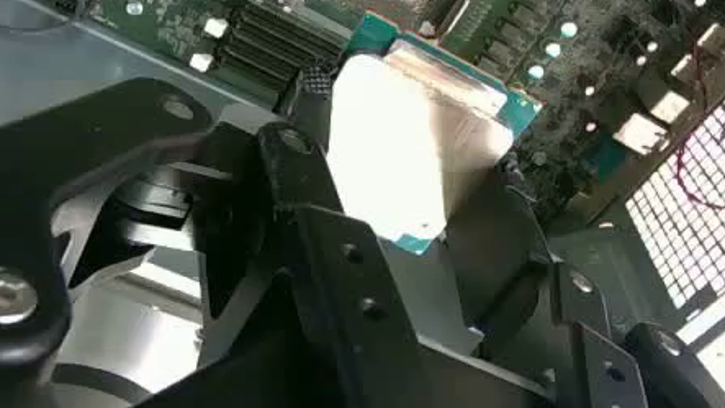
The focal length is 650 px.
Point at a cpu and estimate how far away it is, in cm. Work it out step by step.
Position in the image: (421, 136)
Opposite edges: (331, 100), (477, 178)
Size in pixels = √((477 - 331)² + (178 - 100)²) = 166 px
True size ≈ 3.9 cm
Distance = focal length × true size / size in pixels = 650 × 3.9 / 166 = 15.3 cm
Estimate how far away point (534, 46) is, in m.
0.326
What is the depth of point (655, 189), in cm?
32.0
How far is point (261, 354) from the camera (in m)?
0.074
